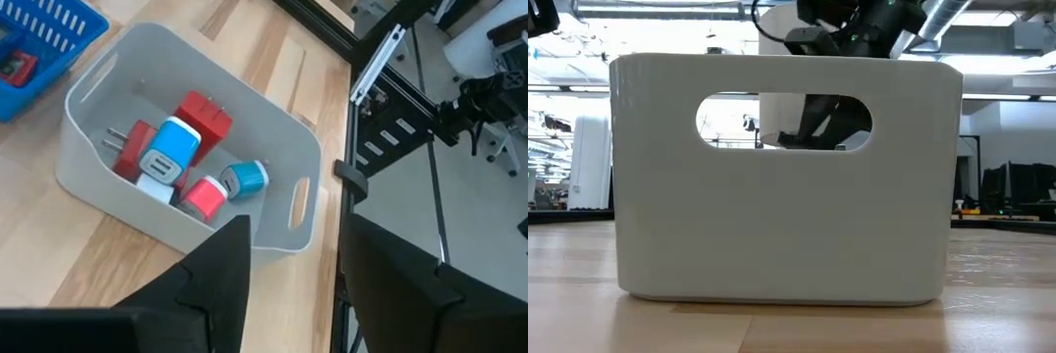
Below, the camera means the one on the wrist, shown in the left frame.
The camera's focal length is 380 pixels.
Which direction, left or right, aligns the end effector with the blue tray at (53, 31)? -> left
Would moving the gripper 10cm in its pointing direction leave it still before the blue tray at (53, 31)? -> Yes
